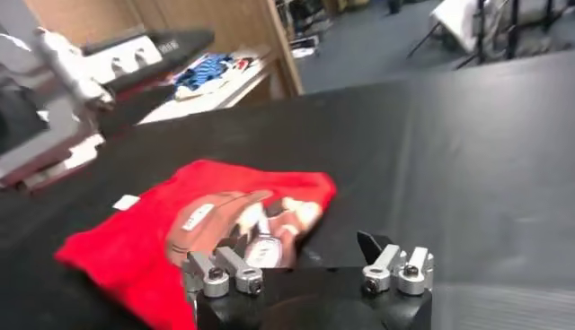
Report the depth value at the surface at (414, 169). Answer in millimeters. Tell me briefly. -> It's about 334 mm away.
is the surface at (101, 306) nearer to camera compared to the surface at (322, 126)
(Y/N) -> Y
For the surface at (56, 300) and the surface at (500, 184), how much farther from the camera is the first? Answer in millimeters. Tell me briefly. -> Close to 62 mm.
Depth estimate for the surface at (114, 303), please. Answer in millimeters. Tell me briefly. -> 304 mm, roughly.
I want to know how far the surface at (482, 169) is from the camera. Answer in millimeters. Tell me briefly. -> Around 299 mm.
